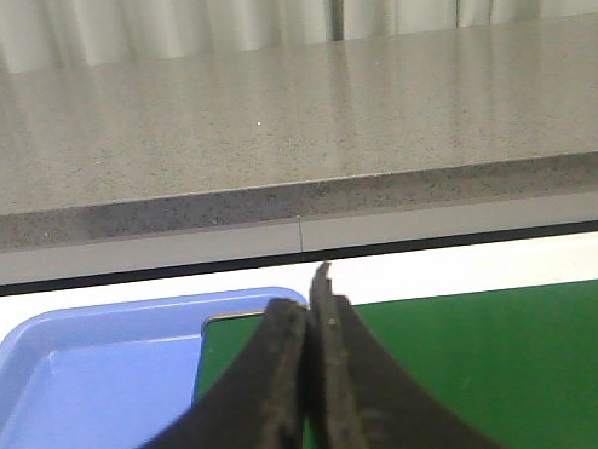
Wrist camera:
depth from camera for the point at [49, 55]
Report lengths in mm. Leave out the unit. 1166
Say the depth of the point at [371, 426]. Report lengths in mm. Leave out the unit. 74
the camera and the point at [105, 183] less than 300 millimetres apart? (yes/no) no
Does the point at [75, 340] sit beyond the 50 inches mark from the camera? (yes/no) no
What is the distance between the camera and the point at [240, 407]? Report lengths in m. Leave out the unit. 0.079
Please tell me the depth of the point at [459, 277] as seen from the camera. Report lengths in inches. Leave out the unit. 23.0
